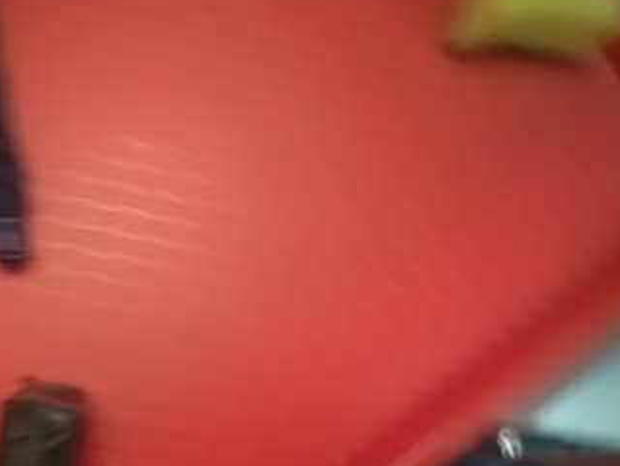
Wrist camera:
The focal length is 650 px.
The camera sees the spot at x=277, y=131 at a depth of 9.8 in.
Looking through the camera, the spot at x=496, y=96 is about 10.9 in away.
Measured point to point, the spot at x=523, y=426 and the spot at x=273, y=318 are 4.1 in apart.
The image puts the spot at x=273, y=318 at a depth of 9.2 in.
